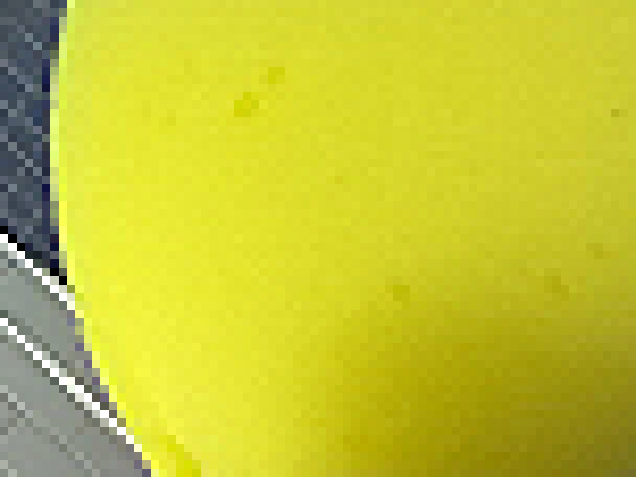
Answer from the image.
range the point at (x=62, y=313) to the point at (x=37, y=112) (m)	0.291
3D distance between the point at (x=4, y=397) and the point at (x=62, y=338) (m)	0.116
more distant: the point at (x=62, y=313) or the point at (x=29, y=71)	point at (x=62, y=313)
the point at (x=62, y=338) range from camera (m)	0.974
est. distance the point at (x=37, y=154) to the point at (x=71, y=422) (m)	0.355
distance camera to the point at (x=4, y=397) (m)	0.890
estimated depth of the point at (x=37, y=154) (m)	0.913
